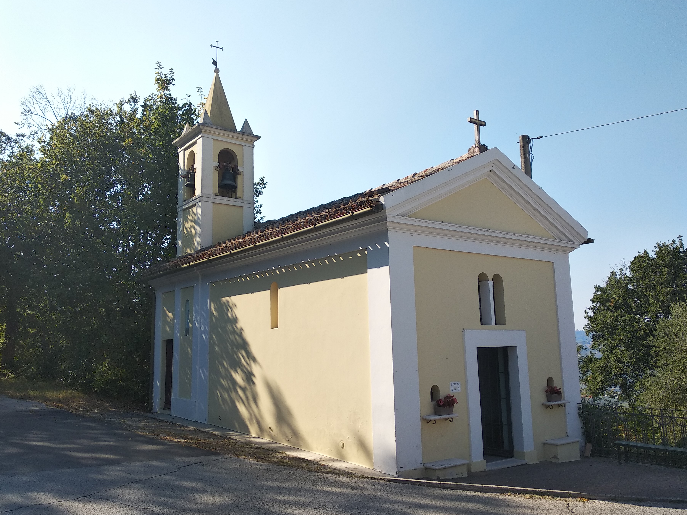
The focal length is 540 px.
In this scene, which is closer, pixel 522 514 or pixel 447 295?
pixel 522 514

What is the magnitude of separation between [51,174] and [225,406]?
35.8ft

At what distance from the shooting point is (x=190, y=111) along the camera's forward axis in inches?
771

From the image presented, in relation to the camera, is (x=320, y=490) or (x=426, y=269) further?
(x=426, y=269)

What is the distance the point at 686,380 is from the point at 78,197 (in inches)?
867

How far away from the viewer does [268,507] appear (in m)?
6.03

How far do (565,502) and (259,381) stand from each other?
6.07 m

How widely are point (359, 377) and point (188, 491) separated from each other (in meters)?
3.02

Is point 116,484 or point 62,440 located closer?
point 116,484

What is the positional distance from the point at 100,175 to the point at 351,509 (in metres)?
15.3

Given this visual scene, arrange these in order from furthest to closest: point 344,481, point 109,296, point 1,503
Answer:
point 109,296
point 344,481
point 1,503

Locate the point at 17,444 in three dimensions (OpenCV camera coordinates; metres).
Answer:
(-5.67, 3.25, 9.27)

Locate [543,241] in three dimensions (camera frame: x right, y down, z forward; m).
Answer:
(3.80, -0.31, 10.29)

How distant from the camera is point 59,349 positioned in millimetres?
19856

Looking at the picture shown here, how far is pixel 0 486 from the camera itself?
6.57 m

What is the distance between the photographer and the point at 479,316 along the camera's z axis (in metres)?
9.16

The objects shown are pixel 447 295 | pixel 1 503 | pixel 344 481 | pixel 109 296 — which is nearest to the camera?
pixel 1 503

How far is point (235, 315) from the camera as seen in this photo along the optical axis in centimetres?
1171

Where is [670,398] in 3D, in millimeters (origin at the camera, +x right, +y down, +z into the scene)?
(11898, 5130, 19863)

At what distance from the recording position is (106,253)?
54.5ft

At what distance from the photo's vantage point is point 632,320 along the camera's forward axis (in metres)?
28.7

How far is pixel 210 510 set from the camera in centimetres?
586

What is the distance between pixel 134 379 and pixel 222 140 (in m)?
7.57
